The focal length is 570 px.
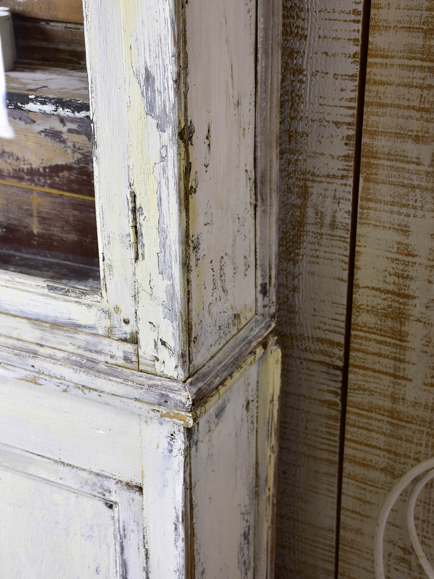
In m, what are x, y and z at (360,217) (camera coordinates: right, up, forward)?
(0.19, 0.09, 0.74)

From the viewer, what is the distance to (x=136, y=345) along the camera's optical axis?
59 cm

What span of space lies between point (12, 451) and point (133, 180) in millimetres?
399

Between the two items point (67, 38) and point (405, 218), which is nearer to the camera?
point (67, 38)

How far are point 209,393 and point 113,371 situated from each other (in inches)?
4.1

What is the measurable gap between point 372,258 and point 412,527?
38cm

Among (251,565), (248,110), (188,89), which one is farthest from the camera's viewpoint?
(251,565)

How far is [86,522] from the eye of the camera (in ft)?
2.27

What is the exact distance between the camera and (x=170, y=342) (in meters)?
0.57

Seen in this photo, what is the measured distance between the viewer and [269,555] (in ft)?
2.73

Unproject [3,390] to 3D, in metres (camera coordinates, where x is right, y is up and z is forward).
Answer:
(-0.26, -0.12, 0.69)

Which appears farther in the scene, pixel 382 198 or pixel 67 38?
pixel 382 198

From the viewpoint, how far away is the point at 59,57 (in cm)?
58

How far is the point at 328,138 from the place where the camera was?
0.73 m

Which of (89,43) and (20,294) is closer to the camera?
(89,43)

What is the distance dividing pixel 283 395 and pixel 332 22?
0.53 meters

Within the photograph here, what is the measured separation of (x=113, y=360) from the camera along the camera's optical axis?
608 mm

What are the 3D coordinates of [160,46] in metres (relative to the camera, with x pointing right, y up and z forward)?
(-0.05, 0.20, 0.48)

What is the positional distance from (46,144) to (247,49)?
245 millimetres

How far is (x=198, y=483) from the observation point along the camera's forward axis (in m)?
0.63

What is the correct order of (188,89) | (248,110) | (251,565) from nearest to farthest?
(188,89), (248,110), (251,565)

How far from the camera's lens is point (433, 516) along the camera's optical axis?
32.1 inches

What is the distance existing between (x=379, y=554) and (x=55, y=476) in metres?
0.47
